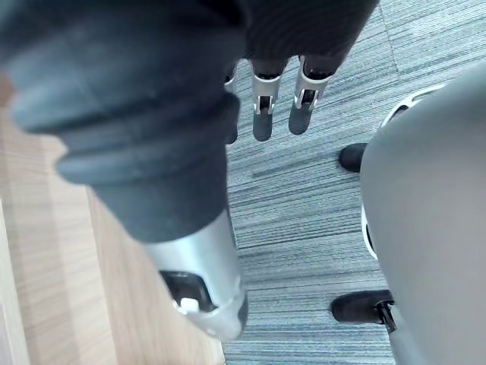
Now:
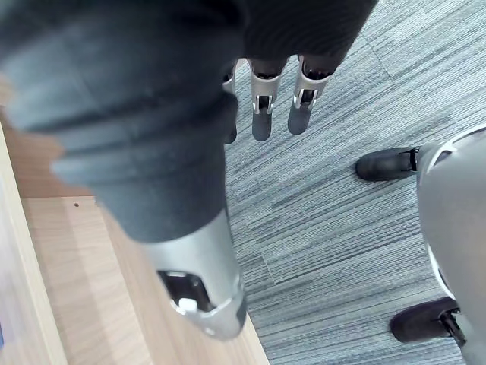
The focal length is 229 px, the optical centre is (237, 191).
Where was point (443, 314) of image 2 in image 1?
[380, 303]
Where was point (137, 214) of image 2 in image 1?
on the gripper
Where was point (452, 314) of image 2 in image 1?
[388, 305]
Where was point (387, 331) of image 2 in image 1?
[328, 309]
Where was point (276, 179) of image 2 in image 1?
[262, 149]
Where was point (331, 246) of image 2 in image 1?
[298, 224]
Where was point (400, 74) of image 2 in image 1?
[407, 71]
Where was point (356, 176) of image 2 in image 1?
[338, 163]
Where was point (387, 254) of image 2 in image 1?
[346, 241]
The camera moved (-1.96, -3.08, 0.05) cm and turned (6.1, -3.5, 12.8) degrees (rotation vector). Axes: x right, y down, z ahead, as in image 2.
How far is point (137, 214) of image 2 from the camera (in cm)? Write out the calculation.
Same point in image 1: it moves with the camera, so can't triangulate
Depth by eye ≈ 5.8 cm
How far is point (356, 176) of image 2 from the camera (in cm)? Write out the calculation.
Same point in image 1: (338, 163)
Lens distortion: small
With the camera's turn undone = (338, 163) rotated by (-6.1, 3.5, -12.8) degrees = (347, 163)
Parallax in y = 163 - 176 = -13 px
Pixels from centre = 163 - 191 = -28 px
Depth = (focal length · move down - pixels from centre · move ahead) / parallax = (229 · (-3.08) - (-28) · 0.05) / (-13) = (-705.32 - (-1.4)) / (-13) = -703.92 / (-13) = 54.1 cm
